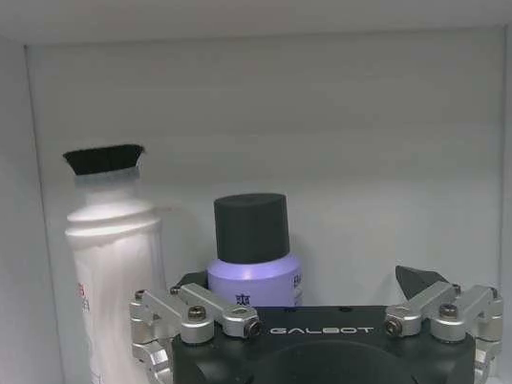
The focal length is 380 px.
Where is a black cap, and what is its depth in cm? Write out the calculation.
Pixel: (251, 220)
Edges: (215, 231), (287, 226)
Apparent size = sqrt((287 - 215)**2 + (231 - 226)**2) = 72 px
Real size ~ 3.1 cm
Distance from the camera = focal length * real size / apparent size = 380 * 3.1 / 72 = 16.4 cm
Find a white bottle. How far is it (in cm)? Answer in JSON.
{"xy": [113, 232], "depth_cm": 15.0}
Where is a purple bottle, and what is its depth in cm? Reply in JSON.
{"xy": [255, 272], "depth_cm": 15.8}
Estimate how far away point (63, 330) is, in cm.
22.0
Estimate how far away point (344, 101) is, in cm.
20.8
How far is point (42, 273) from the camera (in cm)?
20.8
